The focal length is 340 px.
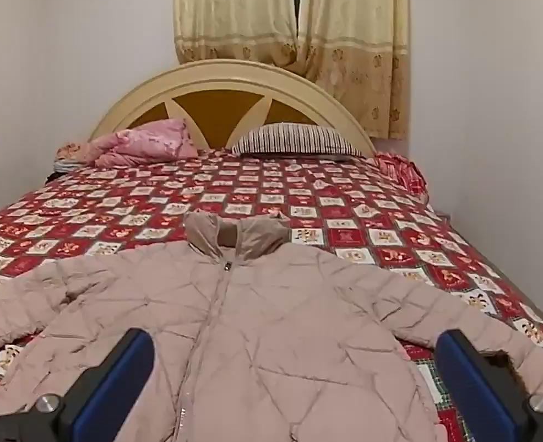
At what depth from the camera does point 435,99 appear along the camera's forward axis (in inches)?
68.58

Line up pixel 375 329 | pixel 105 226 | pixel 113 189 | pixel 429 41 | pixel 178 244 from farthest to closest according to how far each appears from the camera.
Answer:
pixel 429 41 > pixel 113 189 > pixel 105 226 > pixel 178 244 > pixel 375 329

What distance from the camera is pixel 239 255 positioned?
60.6cm

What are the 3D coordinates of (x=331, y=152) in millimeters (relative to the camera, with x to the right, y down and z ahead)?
(284, -331, 1592)

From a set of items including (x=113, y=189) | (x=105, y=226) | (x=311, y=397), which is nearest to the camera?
(x=311, y=397)

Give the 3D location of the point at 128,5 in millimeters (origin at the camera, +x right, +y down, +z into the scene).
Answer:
(-885, -1311, 1625)

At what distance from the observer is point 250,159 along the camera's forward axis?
5.263 feet

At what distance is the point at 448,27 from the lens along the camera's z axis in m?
1.566

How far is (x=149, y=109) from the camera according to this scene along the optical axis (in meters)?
1.836

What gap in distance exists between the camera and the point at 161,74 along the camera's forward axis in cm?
176.0

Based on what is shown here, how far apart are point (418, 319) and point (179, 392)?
31.7 cm

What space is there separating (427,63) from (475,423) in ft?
6.780

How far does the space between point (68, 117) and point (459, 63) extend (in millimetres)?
2454

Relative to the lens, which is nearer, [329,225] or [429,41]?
[329,225]

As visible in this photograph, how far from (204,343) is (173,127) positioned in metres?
1.621

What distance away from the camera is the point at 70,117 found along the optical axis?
1872 mm

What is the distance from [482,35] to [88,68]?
2.290 metres

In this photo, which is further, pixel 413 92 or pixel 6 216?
pixel 413 92

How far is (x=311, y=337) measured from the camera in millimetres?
394

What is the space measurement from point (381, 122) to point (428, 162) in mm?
378

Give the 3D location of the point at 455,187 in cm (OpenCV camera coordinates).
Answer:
(111.7, -21.7, 184.6)

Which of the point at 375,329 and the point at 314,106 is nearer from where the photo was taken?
the point at 375,329

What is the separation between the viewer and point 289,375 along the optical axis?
1.115 ft
